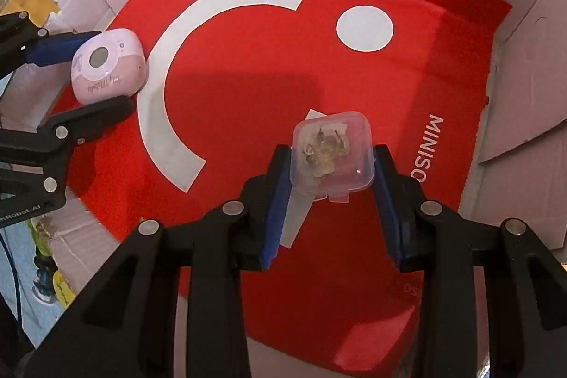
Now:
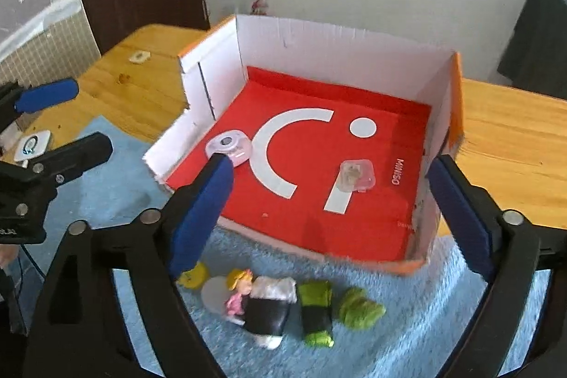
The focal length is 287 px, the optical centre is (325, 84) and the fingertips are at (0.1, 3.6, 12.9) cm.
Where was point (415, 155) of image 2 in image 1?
[469, 111]
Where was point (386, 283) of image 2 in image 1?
out of view
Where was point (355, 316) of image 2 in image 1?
out of view
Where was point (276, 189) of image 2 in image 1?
[166, 167]
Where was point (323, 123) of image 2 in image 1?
[285, 13]
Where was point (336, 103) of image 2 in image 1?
out of view
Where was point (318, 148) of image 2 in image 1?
[264, 69]
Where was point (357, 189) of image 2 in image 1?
[331, 192]
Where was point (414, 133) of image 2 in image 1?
[470, 59]
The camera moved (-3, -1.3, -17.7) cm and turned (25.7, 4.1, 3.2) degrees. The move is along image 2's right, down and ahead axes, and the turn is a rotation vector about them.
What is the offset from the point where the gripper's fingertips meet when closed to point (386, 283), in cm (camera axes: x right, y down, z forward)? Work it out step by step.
In image 1: out of view, so can't triangulate
Depth by eye ~ 19.0 cm
Right of the camera ~ 5.0 cm
Down from the camera ~ 16.4 cm
From the fingertips = (right, down, depth) - fingertips = (5.0, 16.4, 19.0) - (0.1, 3.6, 12.9) = (4.9, 12.8, 6.1) cm
Would the fingertips close on that exact spot? no
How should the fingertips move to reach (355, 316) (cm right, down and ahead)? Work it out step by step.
In image 1: out of view, so can't triangulate
Depth by eye ~ 15.2 cm
Right of the camera ~ 2.1 cm
Down from the camera ~ 16.4 cm
From the fingertips = (right, down, depth) - fingertips = (2.1, 16.4, 15.2) - (0.1, 3.6, 12.9) = (2.0, 12.8, 2.3) cm
Would the fingertips close on that exact spot? no
